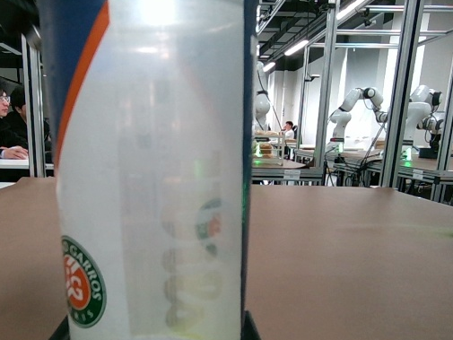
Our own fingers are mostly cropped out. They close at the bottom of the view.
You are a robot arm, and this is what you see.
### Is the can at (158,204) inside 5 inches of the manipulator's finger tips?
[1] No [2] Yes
2

